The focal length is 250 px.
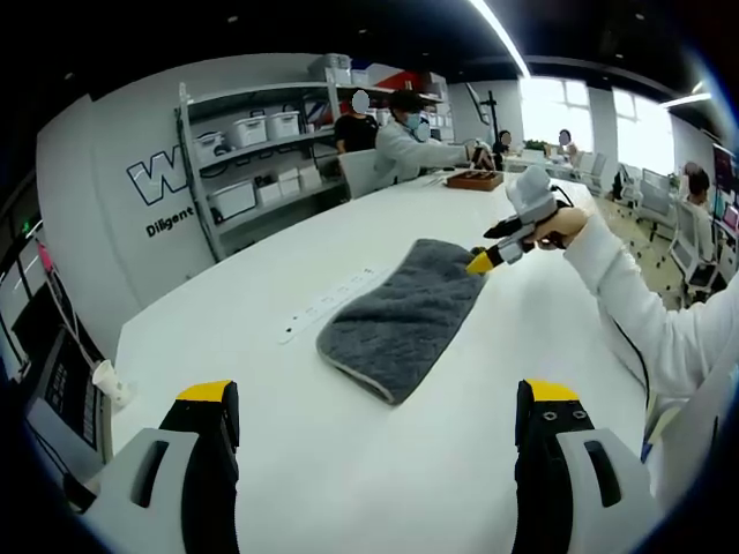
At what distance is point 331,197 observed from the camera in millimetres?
3103

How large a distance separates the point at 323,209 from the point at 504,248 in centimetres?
295.7

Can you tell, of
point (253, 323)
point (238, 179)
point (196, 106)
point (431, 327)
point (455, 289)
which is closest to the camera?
point (431, 327)

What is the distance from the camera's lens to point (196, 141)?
4.416ft

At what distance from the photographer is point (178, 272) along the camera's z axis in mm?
1857

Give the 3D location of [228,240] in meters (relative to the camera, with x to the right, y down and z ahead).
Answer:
(-1.521, -0.378, 2.201)

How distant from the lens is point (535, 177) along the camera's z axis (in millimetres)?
267

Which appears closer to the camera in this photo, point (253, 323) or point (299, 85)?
point (253, 323)

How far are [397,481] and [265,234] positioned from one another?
8.995 ft

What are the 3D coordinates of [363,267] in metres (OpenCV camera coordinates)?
(-0.026, -0.023, 0.581)

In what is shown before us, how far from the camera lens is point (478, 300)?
1.332 feet

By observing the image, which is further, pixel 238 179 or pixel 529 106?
pixel 529 106

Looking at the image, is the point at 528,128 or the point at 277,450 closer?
the point at 277,450

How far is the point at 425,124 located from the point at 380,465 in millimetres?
2666

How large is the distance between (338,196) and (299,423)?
3197 millimetres

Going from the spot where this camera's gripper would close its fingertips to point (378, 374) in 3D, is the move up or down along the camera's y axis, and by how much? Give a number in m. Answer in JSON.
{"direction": "down", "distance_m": 0.071}

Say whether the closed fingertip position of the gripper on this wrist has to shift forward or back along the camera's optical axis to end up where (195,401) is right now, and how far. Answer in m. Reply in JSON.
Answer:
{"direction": "back", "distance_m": 0.044}

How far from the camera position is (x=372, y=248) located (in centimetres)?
66.5

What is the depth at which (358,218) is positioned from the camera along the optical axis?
934mm

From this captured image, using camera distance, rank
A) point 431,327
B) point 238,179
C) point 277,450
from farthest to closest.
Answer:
point 238,179, point 431,327, point 277,450

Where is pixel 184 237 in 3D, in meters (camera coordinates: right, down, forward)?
(-1.863, -0.390, 1.840)

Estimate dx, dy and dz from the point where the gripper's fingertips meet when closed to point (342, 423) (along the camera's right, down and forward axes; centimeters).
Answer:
(-3.5, 12.4, 12.8)

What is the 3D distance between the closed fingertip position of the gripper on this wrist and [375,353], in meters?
0.196

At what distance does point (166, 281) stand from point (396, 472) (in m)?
2.600

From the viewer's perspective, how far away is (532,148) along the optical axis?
2.857 m

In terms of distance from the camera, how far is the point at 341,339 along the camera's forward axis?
342mm

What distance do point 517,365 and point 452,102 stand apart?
677.8cm
